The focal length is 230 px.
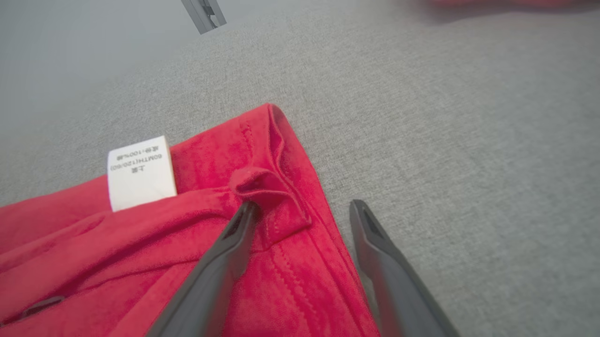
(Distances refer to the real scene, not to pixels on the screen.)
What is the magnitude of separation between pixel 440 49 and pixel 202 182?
0.155 meters

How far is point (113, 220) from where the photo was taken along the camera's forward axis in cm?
9.7

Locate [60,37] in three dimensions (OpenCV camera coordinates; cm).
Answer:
(-54.4, -33.7, 49.0)

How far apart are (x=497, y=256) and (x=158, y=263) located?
4.86 inches

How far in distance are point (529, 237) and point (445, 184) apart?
31 mm

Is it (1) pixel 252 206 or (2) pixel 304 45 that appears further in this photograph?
(2) pixel 304 45

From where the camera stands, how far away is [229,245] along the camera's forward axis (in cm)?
7.9

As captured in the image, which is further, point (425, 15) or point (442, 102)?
point (425, 15)

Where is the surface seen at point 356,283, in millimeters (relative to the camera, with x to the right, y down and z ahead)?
(20, 34, 81)

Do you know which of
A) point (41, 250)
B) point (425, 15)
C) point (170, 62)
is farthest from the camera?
point (170, 62)

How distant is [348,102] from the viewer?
0.418 ft

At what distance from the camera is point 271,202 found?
94mm

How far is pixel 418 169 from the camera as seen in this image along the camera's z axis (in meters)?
0.096

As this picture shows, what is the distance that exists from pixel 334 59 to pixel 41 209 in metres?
0.185

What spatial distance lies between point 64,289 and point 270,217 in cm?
8.9

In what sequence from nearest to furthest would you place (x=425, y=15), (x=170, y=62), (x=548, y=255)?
1. (x=548, y=255)
2. (x=425, y=15)
3. (x=170, y=62)

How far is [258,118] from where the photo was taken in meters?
0.112

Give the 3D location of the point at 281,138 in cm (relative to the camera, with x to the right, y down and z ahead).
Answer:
(-0.9, -2.2, 10.7)

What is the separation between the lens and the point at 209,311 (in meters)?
0.061

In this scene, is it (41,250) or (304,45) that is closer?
(41,250)

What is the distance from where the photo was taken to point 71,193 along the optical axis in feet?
0.374

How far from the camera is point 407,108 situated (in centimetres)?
11.5

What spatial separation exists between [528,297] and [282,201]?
0.086m
